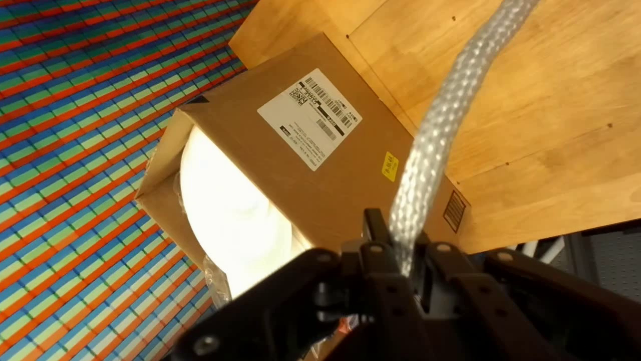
The spot at x=34, y=182 vs the spot at x=381, y=165: is the first one farther from the camera? Answer yes or no. Answer: yes
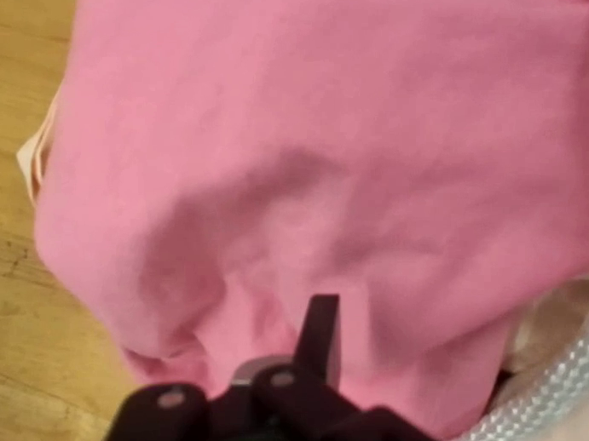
The spot at x=514, y=392 vs the pink cloth at x=372, y=108: is the first one farther from the camera? Answer yes or no. Answer: yes
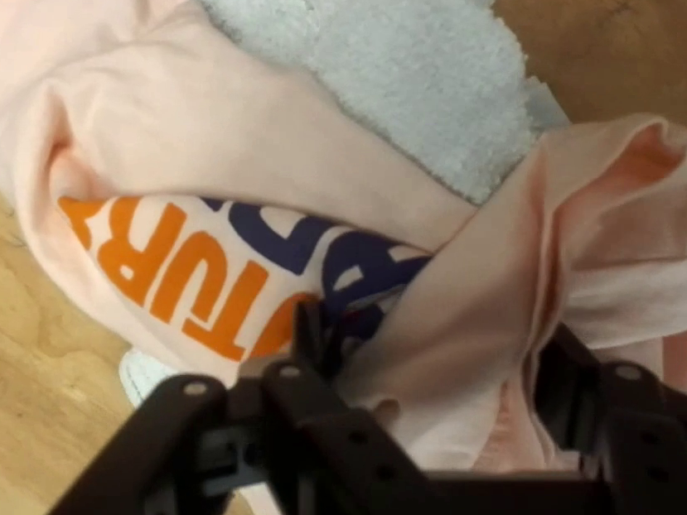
The spot at x=560, y=342 vs the spot at x=278, y=34: is the first one farther from the camera? Answer yes or no. Answer: no
